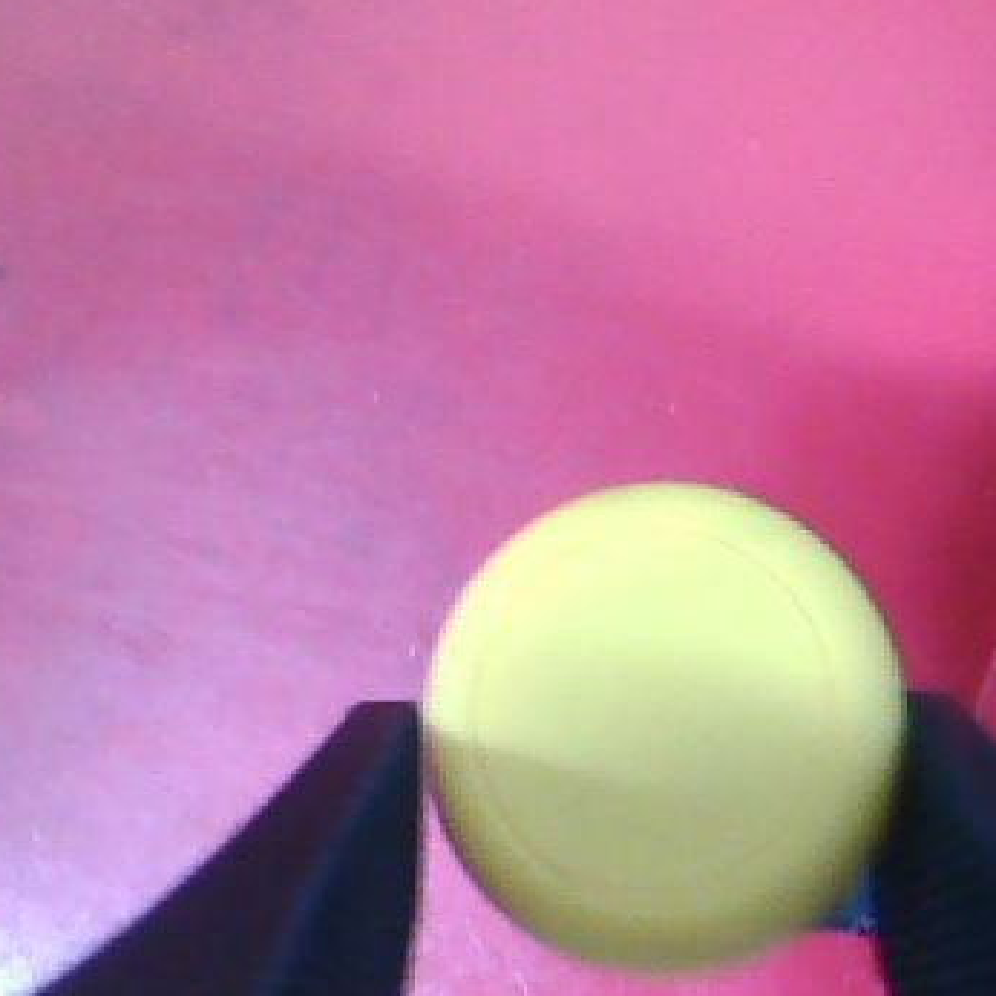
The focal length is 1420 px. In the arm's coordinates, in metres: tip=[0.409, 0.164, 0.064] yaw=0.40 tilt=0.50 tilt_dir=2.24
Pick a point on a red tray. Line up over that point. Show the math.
Red tray: at (257, 200)
Going straight down, the gripper lands at: (649, 802)
Gap right in the picture: about -0.070 m
Gap up in the picture: about 0.078 m
Picture right, in the arm's axes = (cos(yaw), sin(yaw)) = (cos(0.40), sin(0.40)) = (0.921, 0.389)
Picture up, in the arm's axes = (-sin(yaw), cos(yaw)) = (-0.389, 0.921)
Move = gap right * picture right + gap up * picture up = -0.070 * (0.921, 0.389) + 0.078 * (-0.389, 0.921) = (-0.095, 0.045) m
Goal = tip + move = (0.409, 0.164) + (-0.095, 0.045) = (0.314, 0.209) m
Length of the move = sqrt((-0.095)^2 + 0.045^2) = 0.105 m
Lined up to begin with (within 0.02 m)? 0.105 >= 0.02, so no
